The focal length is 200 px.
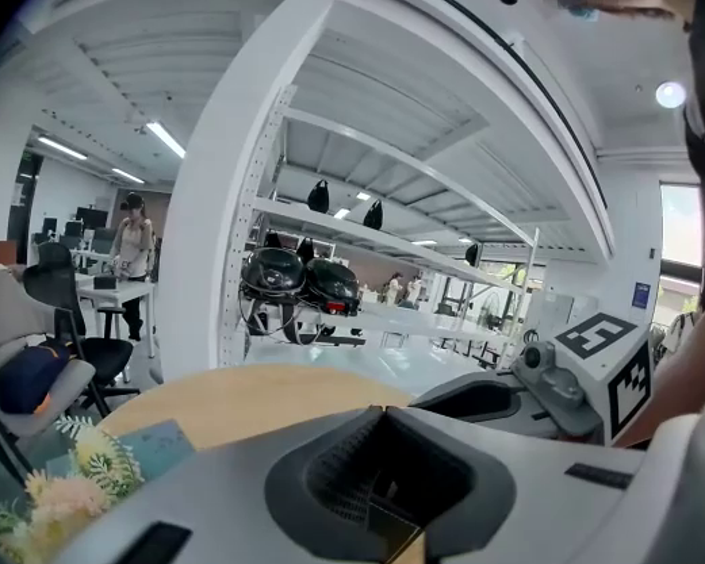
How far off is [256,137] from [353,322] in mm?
897

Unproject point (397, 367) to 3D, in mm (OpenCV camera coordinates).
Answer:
(350, 685, 1516)

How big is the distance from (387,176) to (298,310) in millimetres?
924

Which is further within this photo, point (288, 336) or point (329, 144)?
point (329, 144)

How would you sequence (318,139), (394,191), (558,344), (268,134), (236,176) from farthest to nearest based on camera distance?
(394,191)
(318,139)
(268,134)
(236,176)
(558,344)

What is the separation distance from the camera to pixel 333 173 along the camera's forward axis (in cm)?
134.7

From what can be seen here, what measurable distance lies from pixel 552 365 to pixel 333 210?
16.489 feet

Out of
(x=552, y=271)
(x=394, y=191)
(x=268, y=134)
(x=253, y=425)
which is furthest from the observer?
(x=552, y=271)

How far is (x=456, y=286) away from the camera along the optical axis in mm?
5682

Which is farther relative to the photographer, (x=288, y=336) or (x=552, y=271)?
(x=552, y=271)

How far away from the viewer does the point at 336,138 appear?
883 mm

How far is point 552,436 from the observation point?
0.075m

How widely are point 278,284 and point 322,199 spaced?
78.4 cm

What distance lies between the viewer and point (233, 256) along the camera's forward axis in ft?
2.523

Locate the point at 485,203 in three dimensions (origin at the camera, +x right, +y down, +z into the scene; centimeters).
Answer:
(81.5, -51.7, 109.7)

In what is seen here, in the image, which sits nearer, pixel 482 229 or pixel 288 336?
pixel 288 336

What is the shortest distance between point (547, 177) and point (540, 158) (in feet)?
1.005

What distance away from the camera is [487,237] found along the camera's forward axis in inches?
63.08

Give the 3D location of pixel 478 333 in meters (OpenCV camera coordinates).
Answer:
(0.899, 0.360, 1.263)

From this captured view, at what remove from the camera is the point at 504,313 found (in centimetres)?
425.6

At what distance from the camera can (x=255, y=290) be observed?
0.840 metres

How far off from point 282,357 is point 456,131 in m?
2.468

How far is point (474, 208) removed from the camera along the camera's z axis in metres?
1.188
